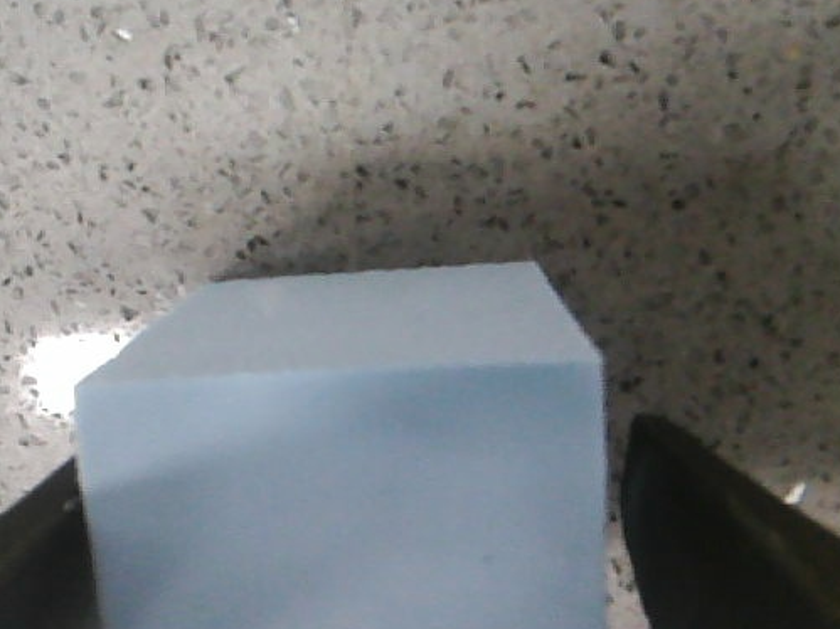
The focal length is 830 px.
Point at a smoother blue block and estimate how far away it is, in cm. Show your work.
Position in the image: (344, 478)
Opposite edges: (82, 479), (605, 474)
Size in the image = √((605 − 82)² + (479 − 474)²) = 523 px
Physical size ≈ 5.9 cm
Depth = focal length × physical size / size in the image = 830 × 5.9 / 523 = 9.4 cm
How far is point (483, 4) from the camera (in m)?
0.14
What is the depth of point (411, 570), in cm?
9.4
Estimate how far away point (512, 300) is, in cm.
11.8
